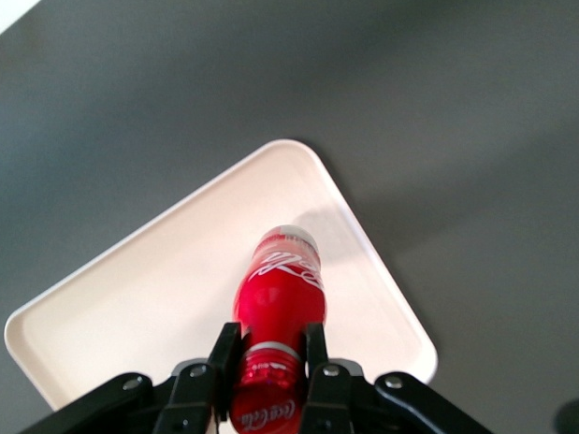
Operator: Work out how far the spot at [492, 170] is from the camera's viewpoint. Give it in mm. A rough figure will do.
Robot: Approximately 280 millimetres.
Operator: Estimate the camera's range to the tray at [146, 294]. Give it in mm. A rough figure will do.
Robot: Approximately 320 millimetres.
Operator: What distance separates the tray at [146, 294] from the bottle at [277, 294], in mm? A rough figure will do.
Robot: Approximately 207 millimetres.
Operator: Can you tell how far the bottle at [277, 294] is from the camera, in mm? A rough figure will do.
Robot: Approximately 156 millimetres.
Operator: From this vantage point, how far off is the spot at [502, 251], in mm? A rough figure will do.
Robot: Approximately 289 millimetres.
